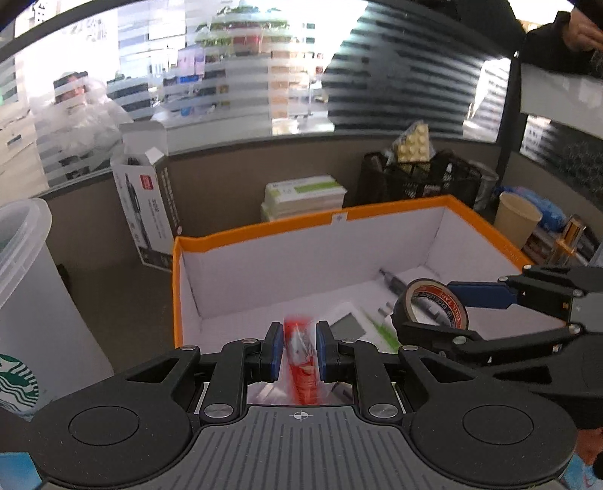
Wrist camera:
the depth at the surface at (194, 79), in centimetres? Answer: Approx. 25.1 cm
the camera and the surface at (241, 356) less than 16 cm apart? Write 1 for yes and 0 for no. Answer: 1
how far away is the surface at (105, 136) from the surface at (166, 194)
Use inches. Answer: Approx. 4.8 in
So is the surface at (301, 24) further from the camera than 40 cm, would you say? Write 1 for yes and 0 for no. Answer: 0
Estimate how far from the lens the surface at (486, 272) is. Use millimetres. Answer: Approx. 251 mm
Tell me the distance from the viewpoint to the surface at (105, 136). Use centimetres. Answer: Approx. 24.5 cm
